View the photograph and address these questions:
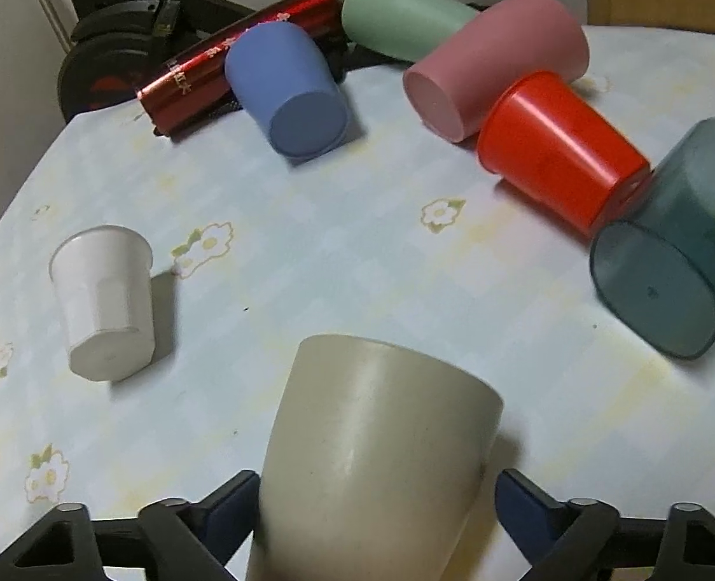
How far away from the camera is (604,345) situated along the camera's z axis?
17.9 centimetres

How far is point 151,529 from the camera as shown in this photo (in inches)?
2.99

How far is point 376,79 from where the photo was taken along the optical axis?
349 mm

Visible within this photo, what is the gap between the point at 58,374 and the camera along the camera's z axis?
26.5cm

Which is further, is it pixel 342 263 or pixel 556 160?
pixel 342 263

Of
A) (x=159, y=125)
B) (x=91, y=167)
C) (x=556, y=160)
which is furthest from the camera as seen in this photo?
(x=91, y=167)

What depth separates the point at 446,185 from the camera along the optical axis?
0.258 metres

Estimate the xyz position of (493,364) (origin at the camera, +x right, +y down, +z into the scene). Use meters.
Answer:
(0.057, 0.030, 0.189)

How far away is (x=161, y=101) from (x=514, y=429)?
35.3 cm

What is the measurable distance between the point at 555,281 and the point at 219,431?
0.561 ft

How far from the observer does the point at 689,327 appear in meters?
0.144

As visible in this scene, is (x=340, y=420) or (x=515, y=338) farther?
(x=515, y=338)

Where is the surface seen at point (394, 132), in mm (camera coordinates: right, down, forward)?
(23, -105, 300)

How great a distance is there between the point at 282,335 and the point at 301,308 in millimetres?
17

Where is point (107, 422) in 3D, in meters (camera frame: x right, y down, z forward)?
(-0.141, 0.068, 0.231)

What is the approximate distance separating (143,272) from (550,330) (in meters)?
0.212

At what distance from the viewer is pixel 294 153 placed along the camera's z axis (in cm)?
29.5

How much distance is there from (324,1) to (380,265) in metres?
0.265

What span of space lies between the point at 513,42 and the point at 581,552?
0.827 feet

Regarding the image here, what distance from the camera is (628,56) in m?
0.301

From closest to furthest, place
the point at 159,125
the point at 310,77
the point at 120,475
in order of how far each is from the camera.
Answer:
the point at 120,475, the point at 310,77, the point at 159,125

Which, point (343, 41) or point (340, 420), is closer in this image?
point (340, 420)

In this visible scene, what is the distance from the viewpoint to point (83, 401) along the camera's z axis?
24.5cm
